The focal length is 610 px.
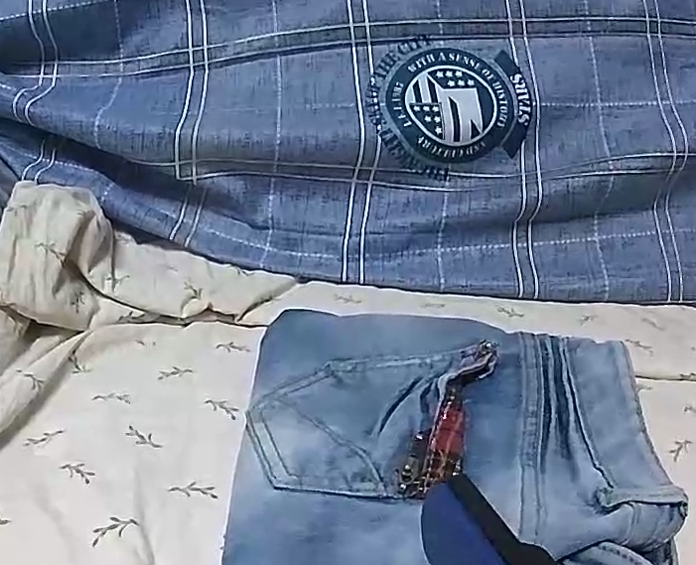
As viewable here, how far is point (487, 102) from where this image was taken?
544mm

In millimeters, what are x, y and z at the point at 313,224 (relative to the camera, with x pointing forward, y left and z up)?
(550, 31, 52)

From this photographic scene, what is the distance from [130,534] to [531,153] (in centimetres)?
47.2

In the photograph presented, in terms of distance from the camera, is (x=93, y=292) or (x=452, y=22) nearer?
(x=93, y=292)

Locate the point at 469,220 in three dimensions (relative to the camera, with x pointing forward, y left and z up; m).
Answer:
(0.540, -0.110, 0.054)

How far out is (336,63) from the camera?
555 mm

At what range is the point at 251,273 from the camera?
20.88 inches

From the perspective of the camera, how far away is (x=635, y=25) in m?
0.545

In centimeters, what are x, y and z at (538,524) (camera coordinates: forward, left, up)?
(22.4, -8.2, -9.3)

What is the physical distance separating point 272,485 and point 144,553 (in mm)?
75

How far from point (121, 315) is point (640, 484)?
15.09 inches

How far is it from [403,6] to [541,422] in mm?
410

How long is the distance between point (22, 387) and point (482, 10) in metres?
0.520

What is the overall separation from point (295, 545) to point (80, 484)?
0.145 metres

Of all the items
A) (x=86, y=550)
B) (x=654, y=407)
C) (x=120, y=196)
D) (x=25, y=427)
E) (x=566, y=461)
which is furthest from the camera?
(x=120, y=196)

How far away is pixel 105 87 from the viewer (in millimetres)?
539

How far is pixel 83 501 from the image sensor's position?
0.932 feet

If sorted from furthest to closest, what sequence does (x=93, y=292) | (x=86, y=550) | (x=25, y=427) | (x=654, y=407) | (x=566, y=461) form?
(x=93, y=292), (x=654, y=407), (x=25, y=427), (x=566, y=461), (x=86, y=550)

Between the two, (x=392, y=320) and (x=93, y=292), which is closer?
(x=392, y=320)

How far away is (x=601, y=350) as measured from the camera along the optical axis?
35.1cm

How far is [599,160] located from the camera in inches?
20.86

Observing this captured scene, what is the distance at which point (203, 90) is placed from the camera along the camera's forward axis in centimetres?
54.6

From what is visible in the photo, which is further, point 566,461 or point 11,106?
point 11,106
